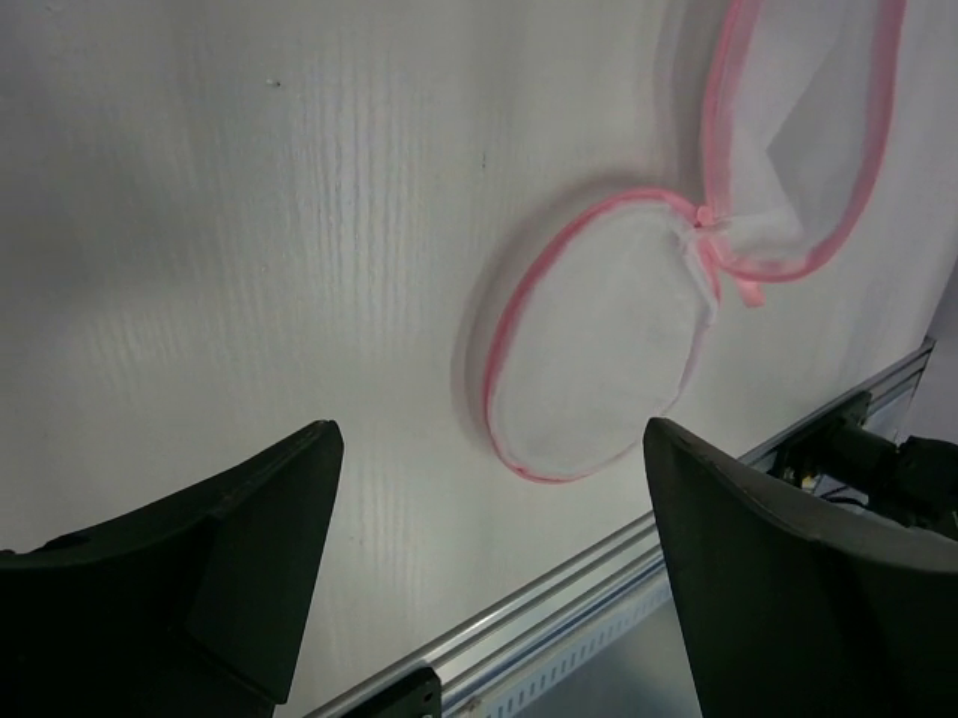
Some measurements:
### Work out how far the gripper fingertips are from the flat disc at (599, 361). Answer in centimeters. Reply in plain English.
About 19.8 centimeters.

